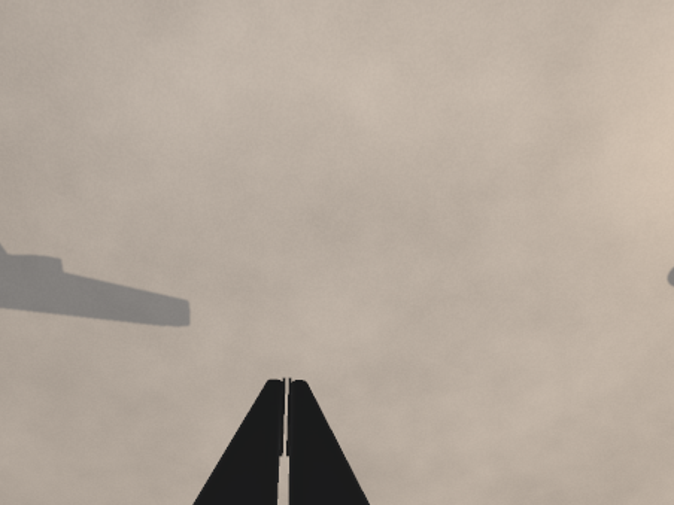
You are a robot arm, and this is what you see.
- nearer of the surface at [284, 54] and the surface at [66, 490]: the surface at [284, 54]
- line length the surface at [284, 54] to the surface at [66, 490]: 19.2 cm
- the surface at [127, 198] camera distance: 16.5 cm
